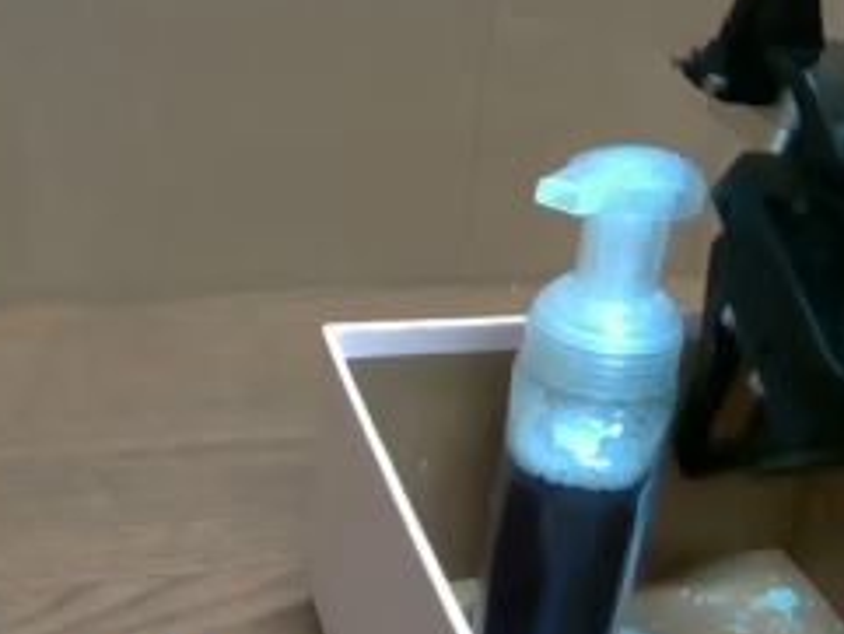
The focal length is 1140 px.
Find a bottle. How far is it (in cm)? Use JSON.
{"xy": [604, 338], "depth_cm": 28.5}
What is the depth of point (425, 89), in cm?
59.2
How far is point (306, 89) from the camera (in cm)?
57.8
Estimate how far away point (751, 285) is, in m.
0.281
